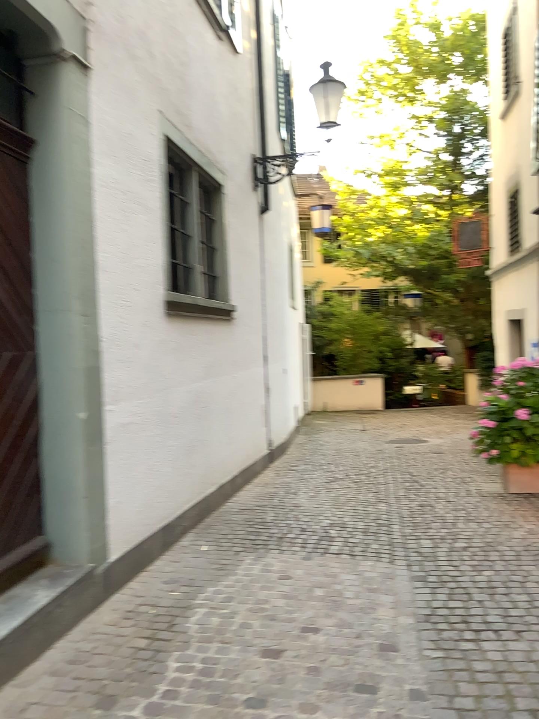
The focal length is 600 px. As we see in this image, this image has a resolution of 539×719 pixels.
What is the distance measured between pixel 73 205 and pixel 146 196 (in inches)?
43.1

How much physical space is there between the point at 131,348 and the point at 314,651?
2.15 meters

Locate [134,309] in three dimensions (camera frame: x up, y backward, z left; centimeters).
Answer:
(28, -401, 89)

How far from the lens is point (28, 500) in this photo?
10.2 ft

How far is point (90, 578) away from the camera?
3.22m

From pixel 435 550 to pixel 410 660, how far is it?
156cm

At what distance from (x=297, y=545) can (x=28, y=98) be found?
10.7 feet

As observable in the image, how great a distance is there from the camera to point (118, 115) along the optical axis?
12.5ft

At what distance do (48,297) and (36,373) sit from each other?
1.33 ft

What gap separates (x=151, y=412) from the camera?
4.22 meters

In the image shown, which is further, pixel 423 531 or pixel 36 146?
pixel 423 531

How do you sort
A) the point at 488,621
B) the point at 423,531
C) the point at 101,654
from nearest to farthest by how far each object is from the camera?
the point at 101,654
the point at 488,621
the point at 423,531

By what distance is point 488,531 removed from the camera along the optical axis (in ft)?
14.8

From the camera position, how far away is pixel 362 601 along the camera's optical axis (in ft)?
10.7

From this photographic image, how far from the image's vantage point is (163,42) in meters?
4.72

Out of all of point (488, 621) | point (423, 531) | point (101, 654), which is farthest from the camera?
point (423, 531)

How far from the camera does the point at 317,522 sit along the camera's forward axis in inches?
190

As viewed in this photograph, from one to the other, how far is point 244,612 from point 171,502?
1561mm

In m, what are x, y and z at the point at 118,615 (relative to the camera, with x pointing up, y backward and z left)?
(-1.34, -3.06, 0.77)

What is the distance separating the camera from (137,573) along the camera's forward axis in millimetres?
3660

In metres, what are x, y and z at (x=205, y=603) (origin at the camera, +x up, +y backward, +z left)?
(-1.35, -3.22, 0.34)

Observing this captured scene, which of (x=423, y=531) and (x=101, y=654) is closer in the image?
(x=101, y=654)
